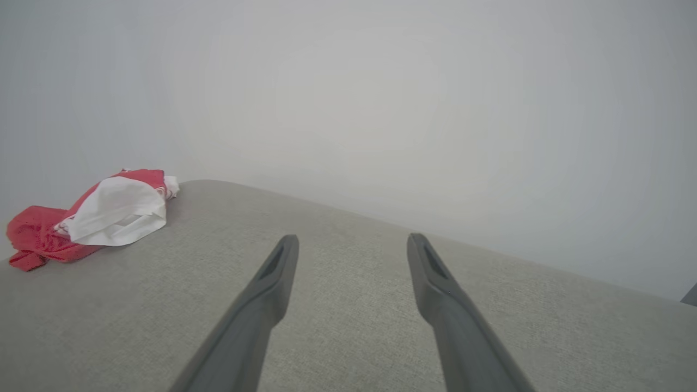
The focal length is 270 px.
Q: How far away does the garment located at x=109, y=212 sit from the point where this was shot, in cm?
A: 36.0 cm
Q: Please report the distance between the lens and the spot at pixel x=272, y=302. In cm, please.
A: 8.3 cm
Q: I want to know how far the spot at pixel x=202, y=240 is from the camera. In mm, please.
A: 380 mm
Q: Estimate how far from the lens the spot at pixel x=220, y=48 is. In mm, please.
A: 568 mm
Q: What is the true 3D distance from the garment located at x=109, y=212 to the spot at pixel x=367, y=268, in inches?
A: 14.2 in
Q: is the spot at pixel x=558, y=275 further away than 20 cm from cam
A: yes
